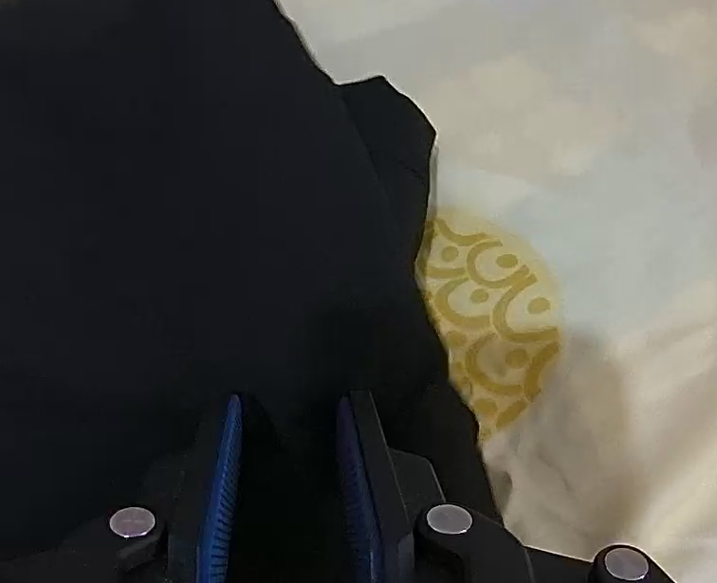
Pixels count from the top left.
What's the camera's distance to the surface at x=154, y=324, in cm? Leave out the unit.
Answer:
13.9
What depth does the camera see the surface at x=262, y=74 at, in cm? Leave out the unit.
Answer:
17.4
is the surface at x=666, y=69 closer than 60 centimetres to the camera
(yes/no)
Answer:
Yes.
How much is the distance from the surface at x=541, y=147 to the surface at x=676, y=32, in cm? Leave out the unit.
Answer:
15.8
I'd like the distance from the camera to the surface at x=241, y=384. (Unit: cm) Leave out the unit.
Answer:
13.3
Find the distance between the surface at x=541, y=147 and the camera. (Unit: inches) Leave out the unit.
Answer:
10.2
